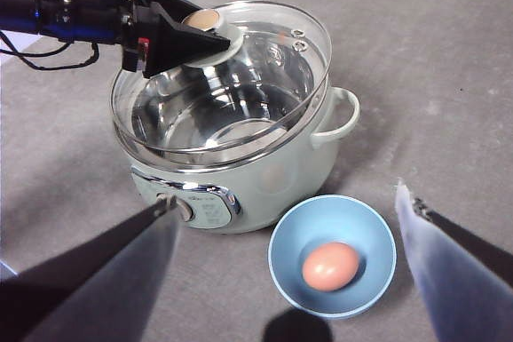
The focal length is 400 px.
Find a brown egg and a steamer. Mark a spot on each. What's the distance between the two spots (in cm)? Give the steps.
Brown egg: at (330, 266), depth ~ 38.4 cm
Steamer: at (267, 174), depth ~ 37.9 cm
Offset across the image ~ 10.7 cm
Depth offset = 38.4 - 37.9 = 0.5 cm
Total distance = sqrt(offset across the image**2 + depth offset**2) = sqrt(10.7**2 + 0.5**2) = 10.7 cm
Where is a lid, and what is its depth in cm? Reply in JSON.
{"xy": [226, 76], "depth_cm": 51.8}
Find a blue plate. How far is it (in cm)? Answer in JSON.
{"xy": [293, 241], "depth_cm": 41.8}
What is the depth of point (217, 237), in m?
0.465
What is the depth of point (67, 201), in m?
0.530
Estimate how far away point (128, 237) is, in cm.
9.7
